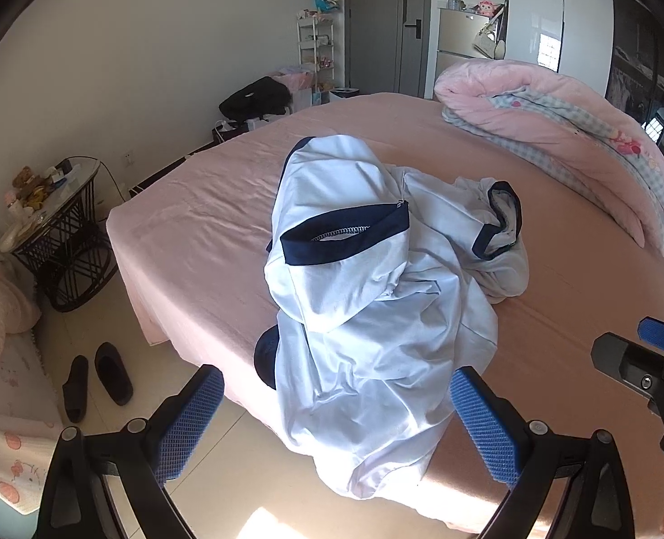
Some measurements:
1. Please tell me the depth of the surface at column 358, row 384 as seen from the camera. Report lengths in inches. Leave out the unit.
9.2
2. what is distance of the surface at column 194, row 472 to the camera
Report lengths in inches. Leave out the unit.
22.0
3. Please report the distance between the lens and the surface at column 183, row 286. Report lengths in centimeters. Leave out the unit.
36.3
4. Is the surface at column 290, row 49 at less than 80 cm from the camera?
No.
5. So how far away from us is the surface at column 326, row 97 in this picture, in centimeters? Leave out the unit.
237.7
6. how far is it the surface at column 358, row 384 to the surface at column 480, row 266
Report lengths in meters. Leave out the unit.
0.193
